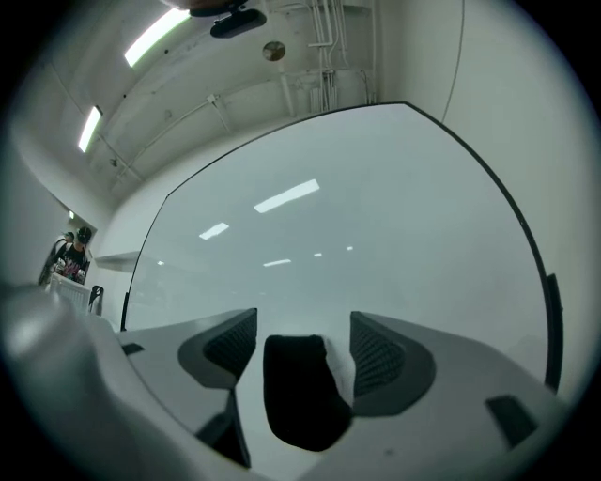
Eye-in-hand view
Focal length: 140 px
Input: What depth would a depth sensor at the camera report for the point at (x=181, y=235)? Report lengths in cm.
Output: about 31.6 centimeters
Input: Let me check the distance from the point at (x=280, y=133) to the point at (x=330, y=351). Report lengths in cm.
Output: about 52.2 centimeters
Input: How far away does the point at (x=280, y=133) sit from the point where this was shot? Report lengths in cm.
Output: about 38.0 centimeters
